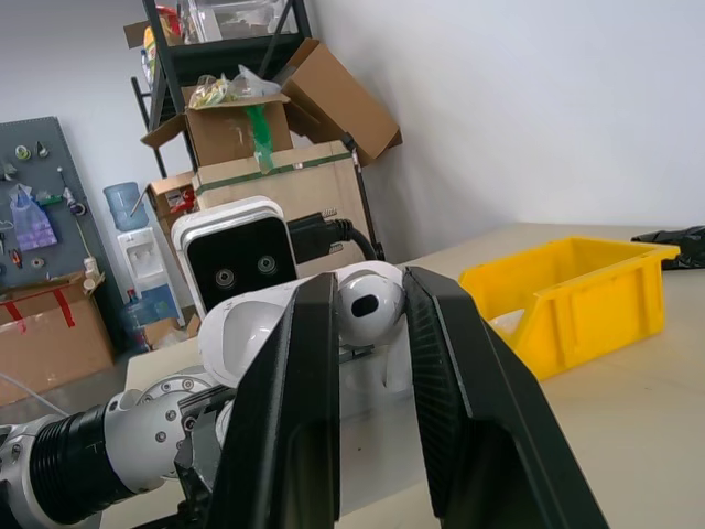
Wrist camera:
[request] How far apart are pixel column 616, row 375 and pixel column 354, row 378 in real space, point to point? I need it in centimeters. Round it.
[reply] around 32 centimeters
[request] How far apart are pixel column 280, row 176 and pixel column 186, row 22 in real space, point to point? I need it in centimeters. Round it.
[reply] around 56 centimeters
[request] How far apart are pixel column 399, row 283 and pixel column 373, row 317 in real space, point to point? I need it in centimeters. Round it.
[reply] around 1 centimeter
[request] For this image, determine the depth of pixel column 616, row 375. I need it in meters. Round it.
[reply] around 0.36 meters
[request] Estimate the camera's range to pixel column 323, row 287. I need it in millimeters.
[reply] around 86 millimeters
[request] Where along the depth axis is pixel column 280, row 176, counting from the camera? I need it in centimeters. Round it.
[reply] around 90 centimeters
